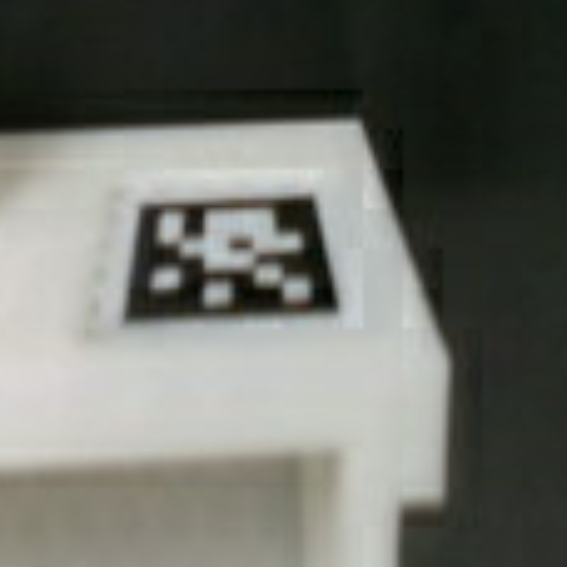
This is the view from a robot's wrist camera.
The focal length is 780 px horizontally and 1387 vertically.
Q: Of pixel (47, 315) and pixel (276, 549), which one is farther from the camera? Tell me briefly.
A: It would be pixel (276, 549).
Q: Of pixel (554, 484) and pixel (17, 350), which one is farther from the camera? Tell me briefly.
A: It would be pixel (554, 484).
Q: Tell me the distance from the viewpoint to pixel (151, 62). Tell me briefly.
A: Somewhere near 10.4 centimetres.
Q: Give me the depth of pixel (549, 271). Tell me briefly.
A: Roughly 11.6 centimetres from the viewpoint.
Q: What is the distance between pixel (17, 350) and pixel (554, 484), measured point to point? Tell me briefly.
A: About 8.8 centimetres, straight-line.
Q: Can you tell how far pixel (156, 161) is from the camera? Tell me briefly.
A: I'd estimate 9.8 centimetres.
